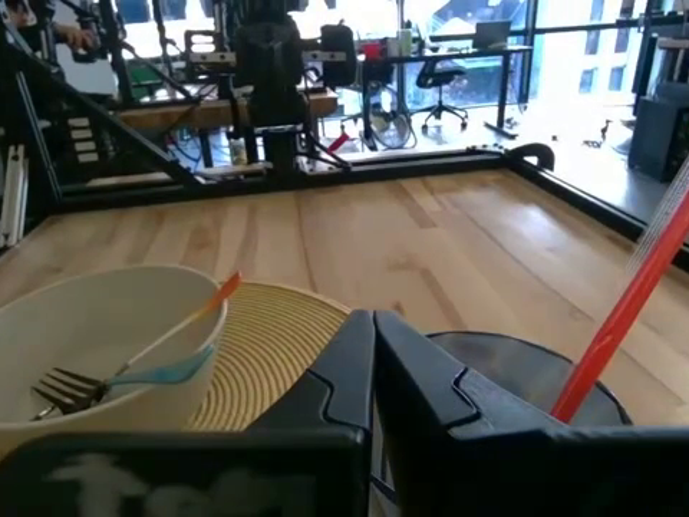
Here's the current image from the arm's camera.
> Now determine: the surface at (158,86) or the surface at (306,385), which is farther from the camera?
The surface at (158,86)
> Given the surface at (521,35) and the surface at (547,335), return the one farther from the camera.
The surface at (521,35)
> In terms of depth, which comes first from the camera: the surface at (152,308) or the surface at (592,129)?
The surface at (152,308)
> Please tell me the depth of the surface at (584,82) as seen from the camera. (Unit: m)
4.39 m
